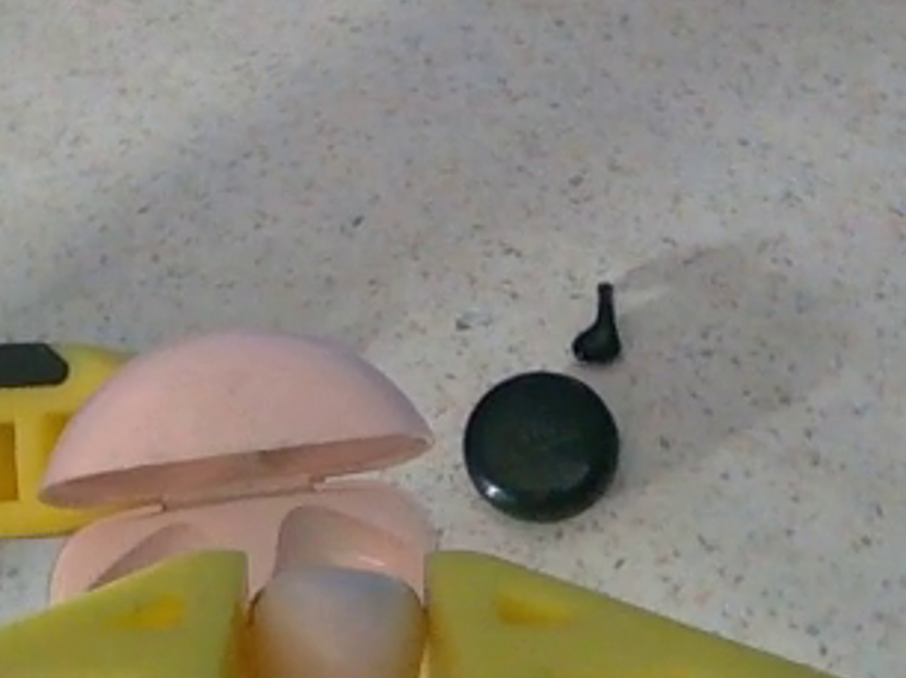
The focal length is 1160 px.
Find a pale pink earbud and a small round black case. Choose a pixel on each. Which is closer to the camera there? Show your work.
Pale pink earbud: at (339, 676), depth: about 8.3 cm
Small round black case: at (549, 445), depth: about 36.3 cm
Comparison: 8.3 < 36.3
Closer to the camera: pale pink earbud
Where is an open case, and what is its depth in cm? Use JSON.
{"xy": [232, 448], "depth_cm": 13.1}
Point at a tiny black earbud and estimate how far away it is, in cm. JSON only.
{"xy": [599, 321], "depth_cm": 39.3}
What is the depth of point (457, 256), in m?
0.436
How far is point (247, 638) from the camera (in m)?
0.085
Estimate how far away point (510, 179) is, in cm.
45.1
